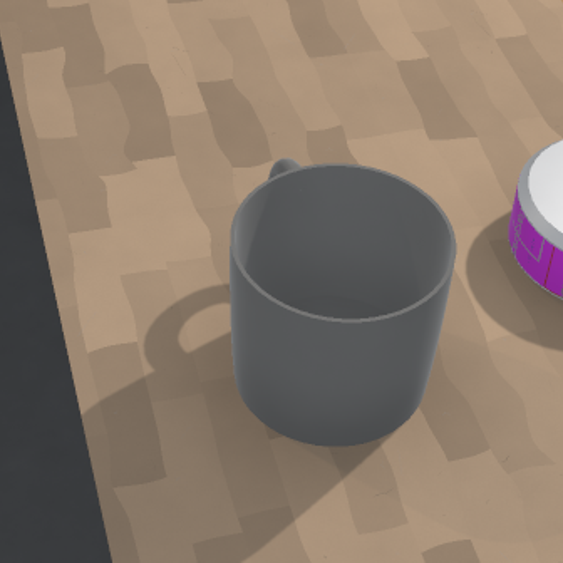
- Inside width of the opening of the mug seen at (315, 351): 8.0 cm
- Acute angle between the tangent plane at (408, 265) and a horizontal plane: 88°
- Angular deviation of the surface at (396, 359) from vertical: 1°
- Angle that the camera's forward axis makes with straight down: 44°
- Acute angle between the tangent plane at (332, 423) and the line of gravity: 3°
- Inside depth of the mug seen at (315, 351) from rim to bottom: 7.1 cm
